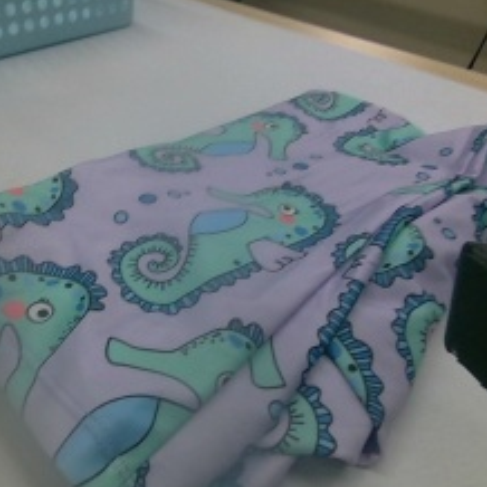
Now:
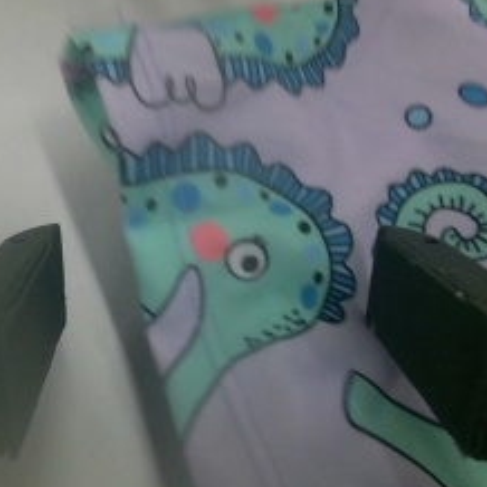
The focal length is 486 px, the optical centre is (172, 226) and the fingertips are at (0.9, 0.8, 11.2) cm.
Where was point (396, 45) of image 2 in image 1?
[101, 188]
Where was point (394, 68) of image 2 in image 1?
[102, 198]
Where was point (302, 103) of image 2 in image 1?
[51, 229]
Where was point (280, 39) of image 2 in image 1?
[30, 201]
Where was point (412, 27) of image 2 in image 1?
[108, 177]
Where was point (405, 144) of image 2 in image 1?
[116, 231]
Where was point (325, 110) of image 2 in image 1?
[65, 229]
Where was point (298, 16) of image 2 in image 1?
[37, 188]
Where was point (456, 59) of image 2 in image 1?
[135, 185]
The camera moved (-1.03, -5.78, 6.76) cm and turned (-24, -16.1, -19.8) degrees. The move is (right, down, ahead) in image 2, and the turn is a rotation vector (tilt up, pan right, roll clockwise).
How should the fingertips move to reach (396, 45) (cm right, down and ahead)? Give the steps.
Same point in image 1: (101, 188)
Lens distortion: small
Without the rotation = (101, 188) rotated by (24, 16.1, 19.8) degrees = (296, -36)
Parallax in x = 296 - 396 = -100 px
Pixels from centre = 296 - 172 = 124 px
Depth = (focal length · move right - pixels from centre · move ahead) / parallax = (486 · (-1.03) - 124 · 6.76) / (-100) = (-500.58 - 838.24) / (-100) = -1338.82 / (-100) = 13.4 cm
Right of the camera = (x - centre x) · depth / focal length = (396 - 172) · 13.4 / 486 = 6.2 cm
Down from the camera = (y - centre y) · depth / focal length = (45 - 226) · 13.4 / 486 = -5.0 cm
From the fingertips = (right, down, depth) - fingertips = (6.2, -5.0, 13.4) - (0.9, 0.8, 11.2) = (5.3, -5.8, 2.2) cm
Would closing now pinch that exact spot? no
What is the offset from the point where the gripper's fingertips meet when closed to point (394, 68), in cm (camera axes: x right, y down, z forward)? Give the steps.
Same point in image 1: (102, 198)
Lens distortion: small
Without the rotation = (102, 198) rotated by (24, 16.1, 19.8) degrees = (293, -23)
Parallax in x = 293 - 394 = -101 px
Pixels from centre = 293 - 172 = 121 px
Depth = (focal length · move right - pixels from centre · move ahead) / parallax = (486 · (-1.03) - 121 · 6.76) / (-101) = (-500.58 - 817.96) / (-101) = -1318.54 / (-101) = 13.1 cm
Right of the camera = (x - centre x) · depth / focal length = (394 - 172) · 13.1 / 486 = 6.0 cm
Down from the camera = (y - centre y) · depth / focal length = (68 - 226) · 13.1 / 486 = -4.3 cm
From the fingertips = (right, down, depth) - fingertips = (6.0, -4.3, 13.1) - (0.9, 0.8, 11.2) = (5.1, -5.1, 1.9) cm
Would closing now pinch that exact spot? no
